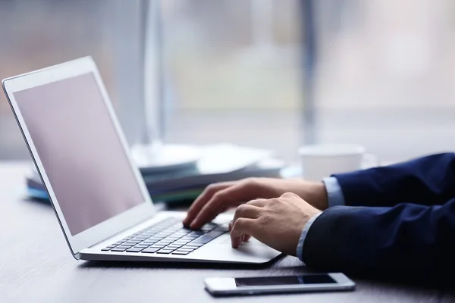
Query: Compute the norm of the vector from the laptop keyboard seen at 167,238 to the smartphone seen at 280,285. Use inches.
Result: Approx. 8.1in
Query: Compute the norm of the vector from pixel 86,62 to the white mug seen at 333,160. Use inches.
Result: Approx. 13.9in
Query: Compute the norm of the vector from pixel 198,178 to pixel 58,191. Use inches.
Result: Approx. 12.8in
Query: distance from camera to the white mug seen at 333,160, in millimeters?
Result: Approx. 1389mm
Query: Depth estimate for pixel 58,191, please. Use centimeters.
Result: Approx. 110.3cm
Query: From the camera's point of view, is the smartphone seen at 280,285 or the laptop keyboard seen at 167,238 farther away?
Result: The laptop keyboard
